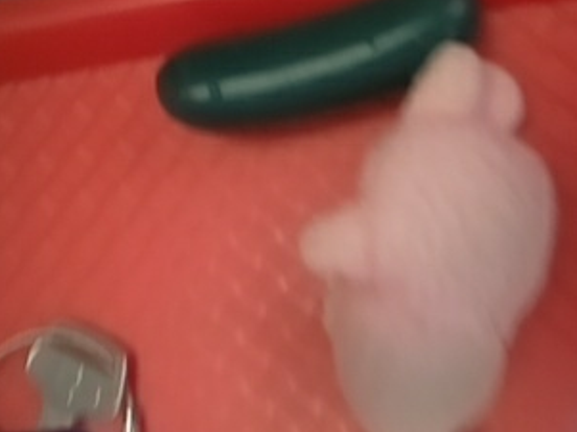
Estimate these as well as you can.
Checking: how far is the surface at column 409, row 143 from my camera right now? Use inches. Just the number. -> 4.6
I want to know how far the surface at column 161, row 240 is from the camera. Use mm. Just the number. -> 162
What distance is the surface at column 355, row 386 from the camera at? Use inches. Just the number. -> 4.7
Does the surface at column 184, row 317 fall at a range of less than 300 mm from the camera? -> Yes
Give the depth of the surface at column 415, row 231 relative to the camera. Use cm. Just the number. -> 11.4
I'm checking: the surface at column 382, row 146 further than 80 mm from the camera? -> Yes
